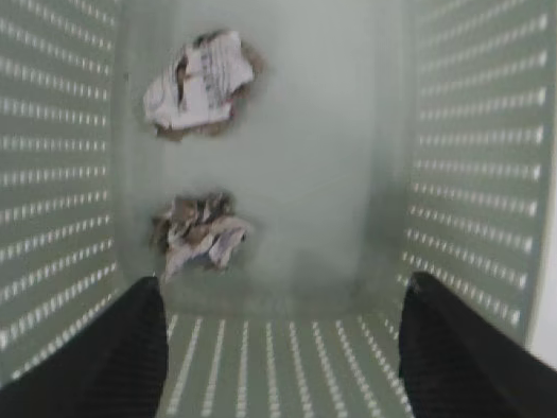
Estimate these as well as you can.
How far away does the spot at pixel column 23, row 257 sit from the point where this was shot? Answer in a sentence. The camera's distance to the spot at pixel column 23, row 257 comes out to 160mm.
farther from camera: the spot at pixel column 430, row 24 than the spot at pixel column 495, row 314? True or false? true
From the camera's viewpoint, is the spot at pixel column 417, row 118 closer in than the spot at pixel column 470, row 114? True or false? false
At what distance from the camera does the spot at pixel column 191, row 71 appear? Answer in a sentence. The camera is separated from the spot at pixel column 191, row 71 by 195mm.
Please report the distance between the lens and the spot at pixel column 487, row 37. Answer in a sentence. The spot at pixel column 487, row 37 appears at a camera distance of 178mm.
